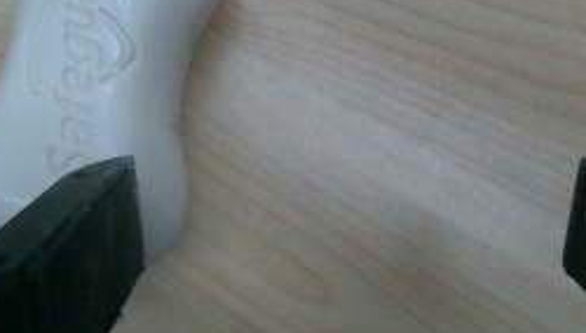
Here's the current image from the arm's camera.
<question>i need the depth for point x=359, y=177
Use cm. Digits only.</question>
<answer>13.6</answer>
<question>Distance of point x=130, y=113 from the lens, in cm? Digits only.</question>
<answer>10.8</answer>
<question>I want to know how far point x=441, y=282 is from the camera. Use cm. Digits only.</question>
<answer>13.1</answer>
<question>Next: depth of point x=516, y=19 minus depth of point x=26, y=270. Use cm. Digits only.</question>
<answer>8.2</answer>
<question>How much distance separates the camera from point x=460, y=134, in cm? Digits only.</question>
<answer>13.8</answer>
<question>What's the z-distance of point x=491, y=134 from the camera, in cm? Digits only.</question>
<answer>13.8</answer>
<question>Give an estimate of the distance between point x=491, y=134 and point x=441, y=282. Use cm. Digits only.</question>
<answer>4.2</answer>
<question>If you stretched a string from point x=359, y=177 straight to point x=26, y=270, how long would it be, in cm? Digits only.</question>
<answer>8.9</answer>
